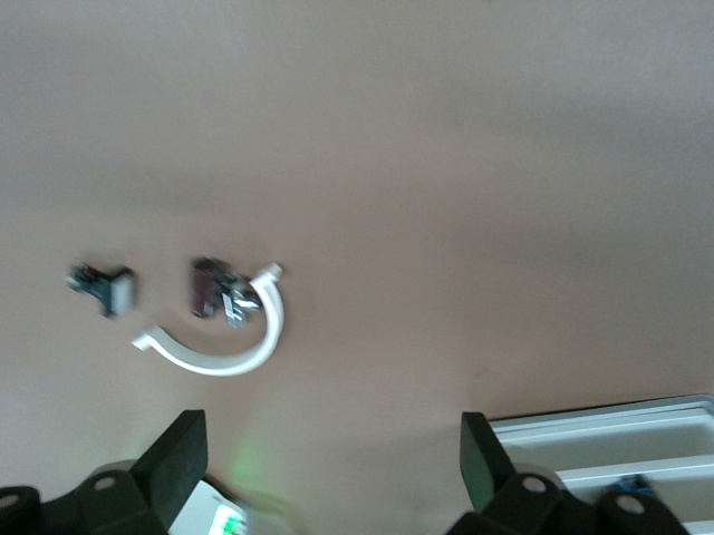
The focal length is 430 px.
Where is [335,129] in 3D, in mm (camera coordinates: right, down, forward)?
(-23, -129, 391)

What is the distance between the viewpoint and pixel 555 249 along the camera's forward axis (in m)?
0.437

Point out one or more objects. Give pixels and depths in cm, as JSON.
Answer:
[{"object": "white clip", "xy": [248, 361], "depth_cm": 50.8}]

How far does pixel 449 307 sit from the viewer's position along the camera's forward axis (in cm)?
47.5

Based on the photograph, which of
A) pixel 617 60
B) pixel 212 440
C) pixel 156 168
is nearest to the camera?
pixel 617 60

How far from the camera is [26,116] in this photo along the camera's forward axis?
39.9cm

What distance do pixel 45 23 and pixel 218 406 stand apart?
44.2 cm

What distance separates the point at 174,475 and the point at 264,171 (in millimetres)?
330

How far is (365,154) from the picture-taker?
15.76 inches

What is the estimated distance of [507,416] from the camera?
21.63 inches

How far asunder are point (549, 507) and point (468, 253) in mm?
361

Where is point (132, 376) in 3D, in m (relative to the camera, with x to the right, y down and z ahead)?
(-0.291, 0.132, 0.547)

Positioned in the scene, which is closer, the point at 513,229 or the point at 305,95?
the point at 305,95

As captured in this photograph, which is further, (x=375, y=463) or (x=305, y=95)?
(x=375, y=463)

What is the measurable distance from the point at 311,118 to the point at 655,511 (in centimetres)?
36.7

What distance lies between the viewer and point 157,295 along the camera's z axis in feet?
1.598

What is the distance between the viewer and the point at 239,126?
394 millimetres

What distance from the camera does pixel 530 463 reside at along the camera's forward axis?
0.512 meters
